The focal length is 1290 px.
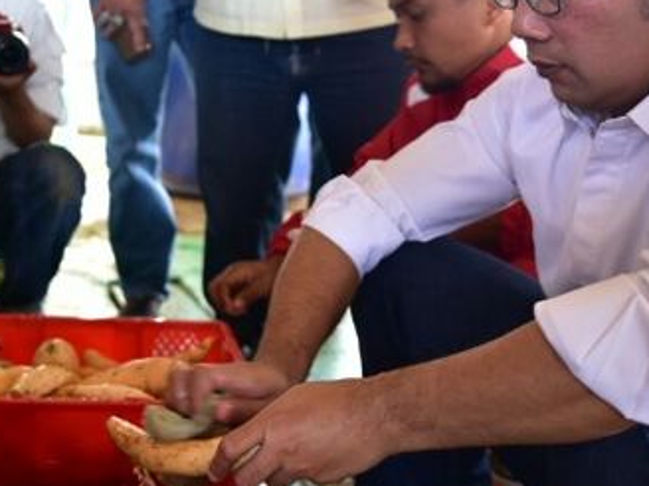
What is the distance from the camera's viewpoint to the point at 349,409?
1467 millimetres

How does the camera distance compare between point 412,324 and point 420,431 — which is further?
point 412,324

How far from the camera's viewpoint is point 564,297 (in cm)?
138

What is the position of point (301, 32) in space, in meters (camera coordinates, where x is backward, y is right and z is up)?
(-2.91, -0.05, 0.48)

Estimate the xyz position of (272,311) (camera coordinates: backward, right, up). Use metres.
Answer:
(-1.95, -0.08, -0.10)

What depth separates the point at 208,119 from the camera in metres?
3.05

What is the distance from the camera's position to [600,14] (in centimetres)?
165

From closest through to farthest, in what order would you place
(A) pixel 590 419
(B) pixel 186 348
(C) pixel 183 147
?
(A) pixel 590 419
(B) pixel 186 348
(C) pixel 183 147

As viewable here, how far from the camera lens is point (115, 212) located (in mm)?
3328

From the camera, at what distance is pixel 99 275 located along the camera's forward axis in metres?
3.69

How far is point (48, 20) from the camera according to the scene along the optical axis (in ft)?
10.3

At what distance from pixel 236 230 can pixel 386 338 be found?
1173 millimetres

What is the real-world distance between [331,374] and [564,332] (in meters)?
1.71

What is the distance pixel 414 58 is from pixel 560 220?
2.26ft

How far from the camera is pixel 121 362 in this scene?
246 cm

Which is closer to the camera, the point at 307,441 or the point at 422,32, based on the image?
the point at 307,441

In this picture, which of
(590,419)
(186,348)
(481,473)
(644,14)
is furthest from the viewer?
(186,348)

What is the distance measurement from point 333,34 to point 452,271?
3.88ft

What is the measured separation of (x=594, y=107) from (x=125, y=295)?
6.17ft

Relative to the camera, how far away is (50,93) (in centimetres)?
312

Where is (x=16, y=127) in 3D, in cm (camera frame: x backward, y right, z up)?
(-304, -74, 28)

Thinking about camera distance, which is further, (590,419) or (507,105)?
(507,105)

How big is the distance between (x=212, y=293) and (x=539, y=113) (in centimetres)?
81
